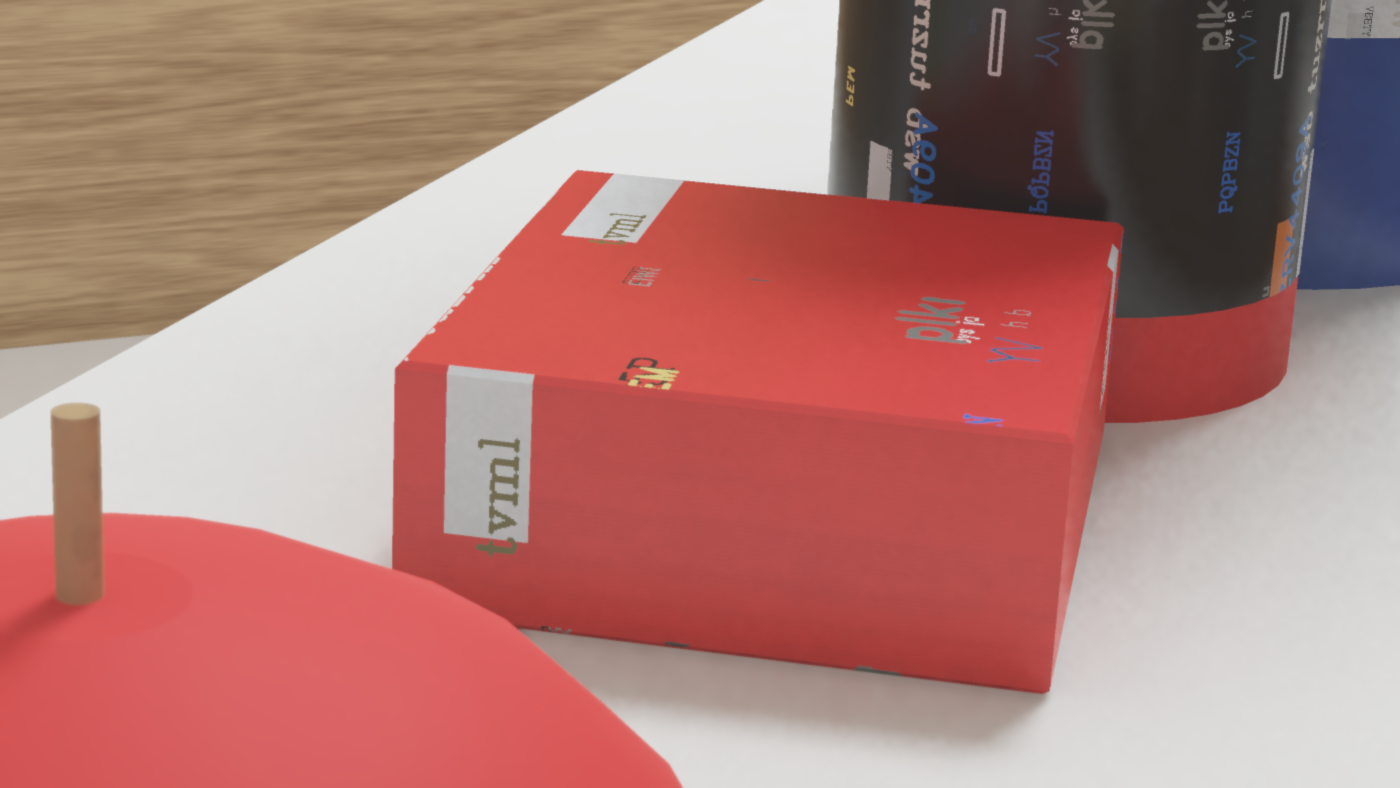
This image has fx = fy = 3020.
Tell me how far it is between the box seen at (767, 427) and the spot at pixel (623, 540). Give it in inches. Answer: Approx. 0.8 in
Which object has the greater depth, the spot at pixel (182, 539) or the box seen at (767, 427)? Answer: The box seen at (767, 427)
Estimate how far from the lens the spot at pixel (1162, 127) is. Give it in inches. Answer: Approx. 15.5 in
